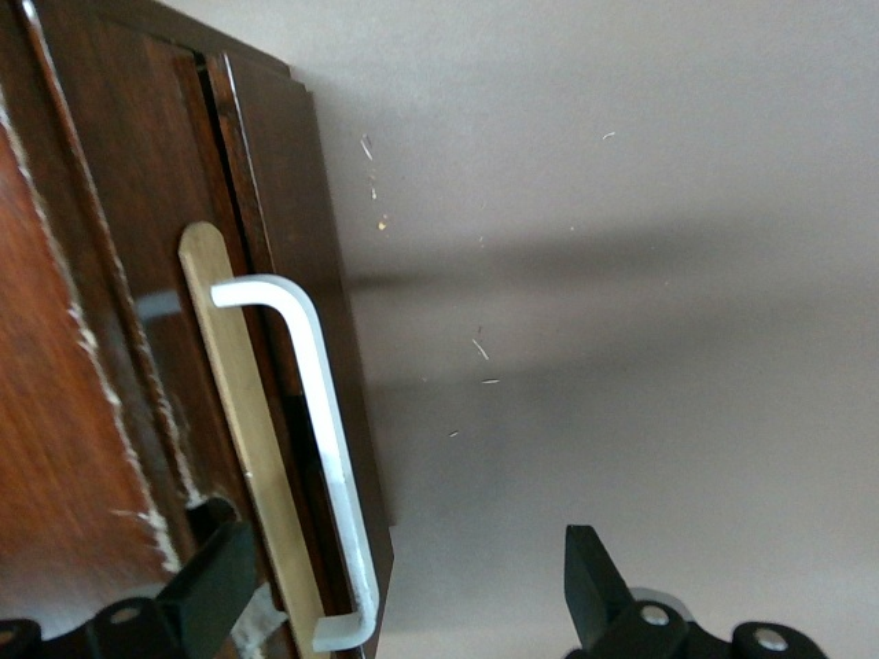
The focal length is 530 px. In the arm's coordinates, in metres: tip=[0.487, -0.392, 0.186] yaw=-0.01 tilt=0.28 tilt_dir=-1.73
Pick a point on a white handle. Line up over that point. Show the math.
White handle: at (323, 441)
Going straight down, the gripper lands at: (439, 323)
Error right in the image ≈ -0.034 m
Error up in the image ≈ 0.014 m (as if seen from straight overhead; perspective puts the point's pixel below the landing spot)
Image right, in the arm's axes = (cos(yaw), sin(yaw)) = (cos(-0.01), sin(-0.01)) = (1.000, -0.010)
Image up, in the arm's axes = (-sin(yaw), cos(yaw)) = (0.010, 1.000)
Move = error right × image right + error up × image up = -0.034 × (1.000, -0.010) + 0.014 × (0.010, 1.000) = (-0.034, 0.014) m
Goal = tip + move = (0.487, -0.392) + (-0.034, 0.014) = (0.453, -0.378) m
Distance to move = √((-0.034)² + 0.014²) = 0.037 m
Lined up already (within 0.02 m)? 0.037 ≥ 0.02, so no
